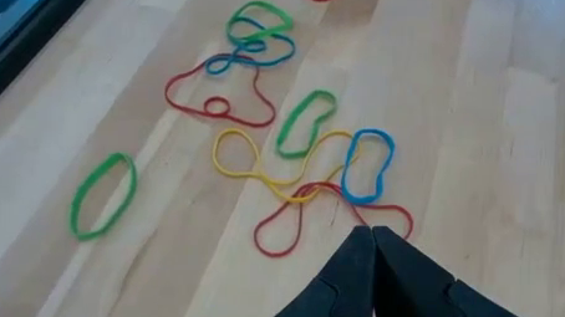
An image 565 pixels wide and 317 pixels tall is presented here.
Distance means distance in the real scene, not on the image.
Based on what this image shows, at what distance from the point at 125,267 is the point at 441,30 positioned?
35.3 cm

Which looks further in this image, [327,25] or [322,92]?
[327,25]

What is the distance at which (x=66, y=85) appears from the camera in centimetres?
37.7

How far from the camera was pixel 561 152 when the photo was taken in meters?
0.32

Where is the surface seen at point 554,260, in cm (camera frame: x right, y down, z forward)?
(19.7, 7.4, 27.0)

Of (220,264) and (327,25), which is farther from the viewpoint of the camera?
(327,25)

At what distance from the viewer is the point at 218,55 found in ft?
1.27

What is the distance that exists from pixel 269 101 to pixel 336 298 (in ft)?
0.99

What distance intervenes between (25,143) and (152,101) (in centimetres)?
10.4

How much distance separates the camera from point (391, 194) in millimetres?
305

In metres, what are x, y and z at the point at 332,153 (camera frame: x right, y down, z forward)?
(0.042, -0.004, 0.327)

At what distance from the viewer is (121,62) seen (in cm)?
38.9

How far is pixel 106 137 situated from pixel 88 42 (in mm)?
115

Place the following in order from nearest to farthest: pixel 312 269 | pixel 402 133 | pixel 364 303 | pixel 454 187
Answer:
pixel 364 303 → pixel 312 269 → pixel 454 187 → pixel 402 133

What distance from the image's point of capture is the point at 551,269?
267mm

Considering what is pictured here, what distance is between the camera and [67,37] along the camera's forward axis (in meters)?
0.41

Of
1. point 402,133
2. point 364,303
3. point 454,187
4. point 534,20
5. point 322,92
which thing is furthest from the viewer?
point 534,20

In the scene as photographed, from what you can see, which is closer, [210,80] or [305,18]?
[210,80]

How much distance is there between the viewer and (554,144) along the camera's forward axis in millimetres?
319

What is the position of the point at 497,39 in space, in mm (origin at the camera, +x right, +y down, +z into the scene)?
(213, -119, 384)

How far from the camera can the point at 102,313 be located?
0.27 meters

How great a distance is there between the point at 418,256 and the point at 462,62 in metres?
0.34

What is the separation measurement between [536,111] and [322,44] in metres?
0.20
